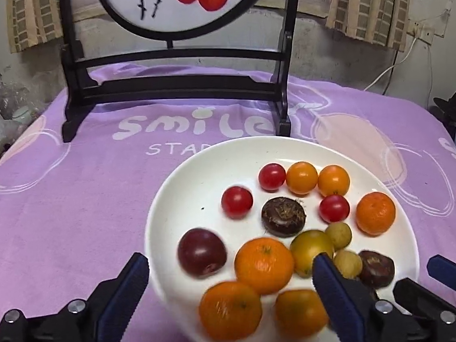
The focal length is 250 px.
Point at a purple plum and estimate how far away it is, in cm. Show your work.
Position in the image: (201, 251)
Edge pixels: (185, 233), (216, 271)
Apparent size = √((216 − 185)² + (271 − 233)²) = 49 px
Real size ≈ 3.7 cm
Depth = focal length × real size ÷ apparent size = 250 × 3.7 ÷ 49 = 18.9 cm
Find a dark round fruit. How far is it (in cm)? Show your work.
Position in the image: (282, 211)
Edge pixels: (261, 210), (305, 224)
Apparent size = √((305 − 261)² + (224 − 210)²) = 46 px
Real size ≈ 4.2 cm
Depth = focal length × real size ÷ apparent size = 250 × 4.2 ÷ 46 = 22.8 cm
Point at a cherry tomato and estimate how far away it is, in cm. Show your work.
Position in the image: (272, 177)
Edge pixels: (261, 187), (282, 166)
Apparent size = √((282 − 261)² + (187 − 166)²) = 30 px
Real size ≈ 3.1 cm
Depth = focal length × real size ÷ apparent size = 250 × 3.1 ÷ 30 = 25.8 cm
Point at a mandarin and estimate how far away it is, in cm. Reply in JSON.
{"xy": [376, 213], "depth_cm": 21.2}
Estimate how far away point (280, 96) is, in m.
0.340
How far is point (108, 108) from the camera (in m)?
0.397
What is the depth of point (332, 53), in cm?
85.3
